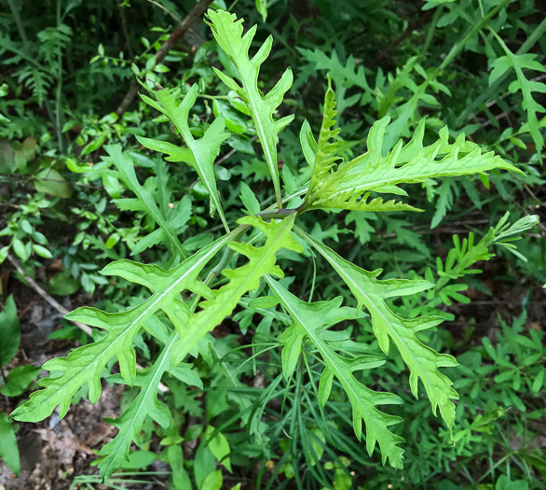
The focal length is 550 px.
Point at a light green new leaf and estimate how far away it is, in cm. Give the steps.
Pixel: (116, 332)
Edge pixels: (21, 420), (234, 231)
Span in pixels = sqrt((234 - 21)**2 + (420 - 231)**2) = 285 px
Actual span ~ 15.4 cm
Distance = focal length * actual span / span in pixels = 550 * 15.4 / 285 = 29.7 cm
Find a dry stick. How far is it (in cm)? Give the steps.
Pixel: (60, 306)
Edge pixels: (7, 258), (164, 392)
Span in pixels = sqrt((164 - 7)**2 + (392 - 258)**2) = 206 px
Actual span ~ 18.6 cm
Distance = focal length * actual span / span in pixels = 550 * 18.6 / 206 = 49.7 cm
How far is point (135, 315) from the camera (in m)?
0.300
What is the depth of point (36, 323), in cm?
54.0
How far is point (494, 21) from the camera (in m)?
0.423
